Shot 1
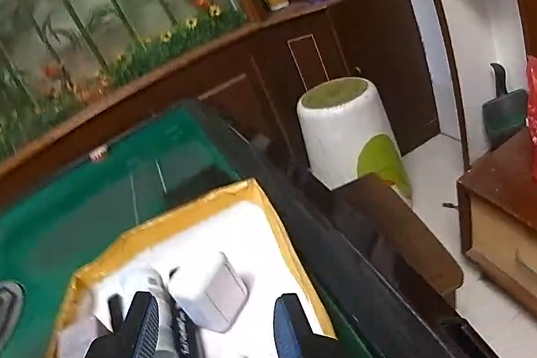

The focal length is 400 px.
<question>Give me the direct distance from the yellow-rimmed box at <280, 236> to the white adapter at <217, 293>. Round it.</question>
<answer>5 cm</answer>
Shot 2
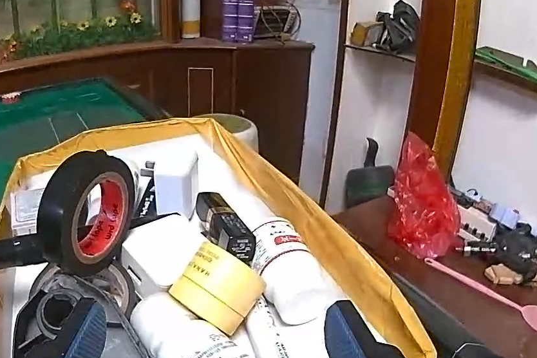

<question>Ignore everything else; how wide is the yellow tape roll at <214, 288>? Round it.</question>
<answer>4 cm</answer>
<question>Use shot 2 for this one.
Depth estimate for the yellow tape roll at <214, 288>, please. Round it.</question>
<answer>19 cm</answer>
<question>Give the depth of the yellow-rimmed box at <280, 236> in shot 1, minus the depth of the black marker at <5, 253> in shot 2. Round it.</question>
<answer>6 cm</answer>
